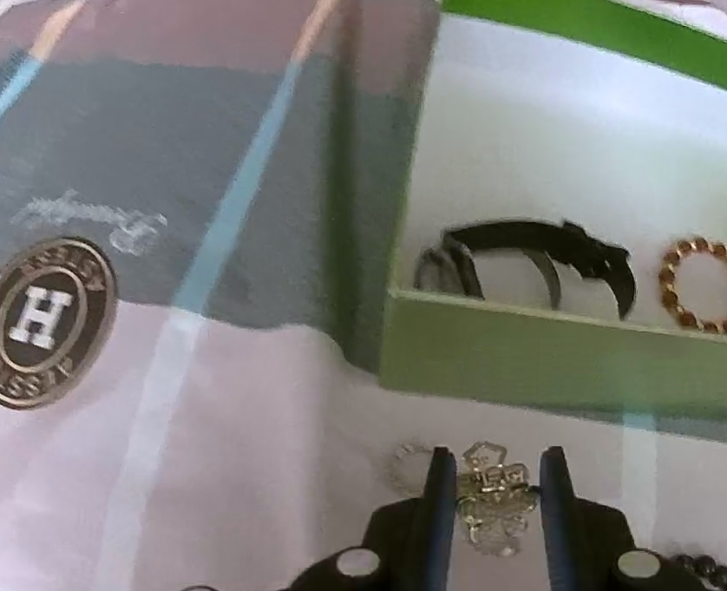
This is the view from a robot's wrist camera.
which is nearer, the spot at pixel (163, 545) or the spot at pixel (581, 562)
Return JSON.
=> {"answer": "spot at pixel (581, 562)"}
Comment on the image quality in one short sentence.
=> The picture is soft and slightly grainy, with muted colours.
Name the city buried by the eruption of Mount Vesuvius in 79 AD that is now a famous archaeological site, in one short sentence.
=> The city was Pompeii.
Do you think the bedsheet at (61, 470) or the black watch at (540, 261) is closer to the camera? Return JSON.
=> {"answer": "bedsheet"}
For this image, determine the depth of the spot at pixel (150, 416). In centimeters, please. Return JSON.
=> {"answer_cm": 19.3}
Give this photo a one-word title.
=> Accessories
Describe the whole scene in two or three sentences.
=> A gripper with two dark fingers is positioned around a clear, ornate hair clip on a pink and grey fabric with pale blue stripes. Beyond it is an open green box with a white interior, holding a black-strapped watch and a ring of amber-coloured beads. A round emblem with a white letter H is at the left.
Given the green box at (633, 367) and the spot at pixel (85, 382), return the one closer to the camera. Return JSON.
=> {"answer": "green box at (633, 367)"}
